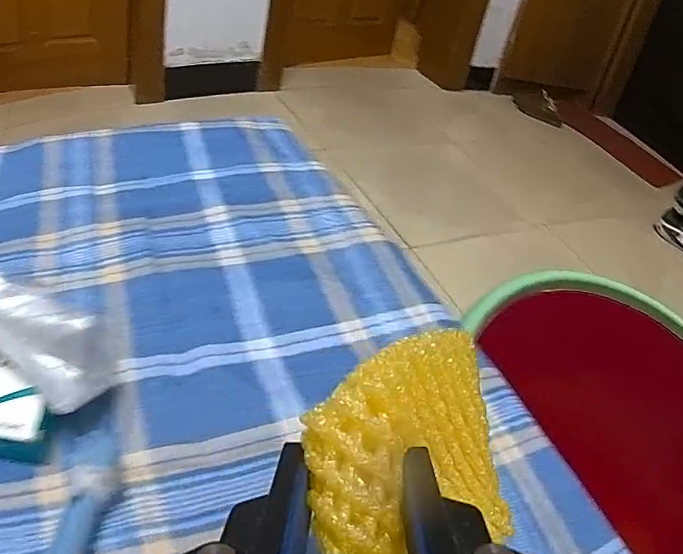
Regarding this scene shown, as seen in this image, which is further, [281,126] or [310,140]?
[310,140]

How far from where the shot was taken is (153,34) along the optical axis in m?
1.512

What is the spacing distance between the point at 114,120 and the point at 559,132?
6.055ft

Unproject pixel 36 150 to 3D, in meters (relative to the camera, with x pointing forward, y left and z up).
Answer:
(0.315, 0.218, 0.095)

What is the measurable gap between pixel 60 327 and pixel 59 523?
70 mm

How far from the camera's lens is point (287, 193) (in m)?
0.331

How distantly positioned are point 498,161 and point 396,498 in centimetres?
178.1

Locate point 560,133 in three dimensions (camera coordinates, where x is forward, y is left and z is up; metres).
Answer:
(2.128, -0.982, 0.670)

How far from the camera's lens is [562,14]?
2102 mm

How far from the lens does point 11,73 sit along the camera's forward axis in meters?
1.587

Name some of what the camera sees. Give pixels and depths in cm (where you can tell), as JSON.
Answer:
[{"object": "blue plaid table", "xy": [169, 243], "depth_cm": 27.8}, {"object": "yellow foam fruit net", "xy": [411, 410]}, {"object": "clear plastic bag", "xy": [33, 335]}, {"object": "light blue strip", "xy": [67, 527], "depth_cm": 14.4}]

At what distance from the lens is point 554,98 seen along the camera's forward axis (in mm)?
2486

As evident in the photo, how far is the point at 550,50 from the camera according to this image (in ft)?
7.373

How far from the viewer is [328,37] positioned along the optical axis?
213.3 cm

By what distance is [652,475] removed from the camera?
358 millimetres

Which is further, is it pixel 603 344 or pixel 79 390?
pixel 603 344

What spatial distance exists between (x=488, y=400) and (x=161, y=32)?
1.700 meters

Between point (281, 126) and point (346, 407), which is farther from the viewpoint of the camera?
point (281, 126)
